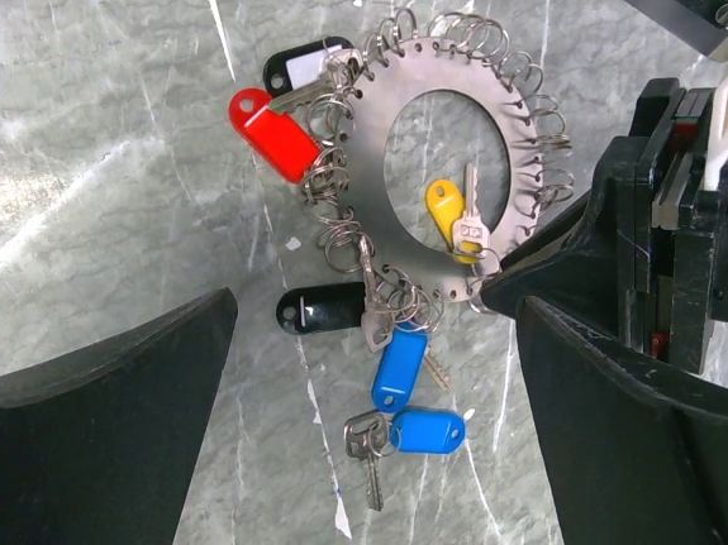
Which way the yellow key at (442, 197) moves to reach the red plastic key tag, left or right in the image: left.
Best lateral move for the gripper to clear the blue key at (423, 431): left.
The way the blue key at (423, 431) must go, vertically in the frame, to land at the red plastic key tag is up.
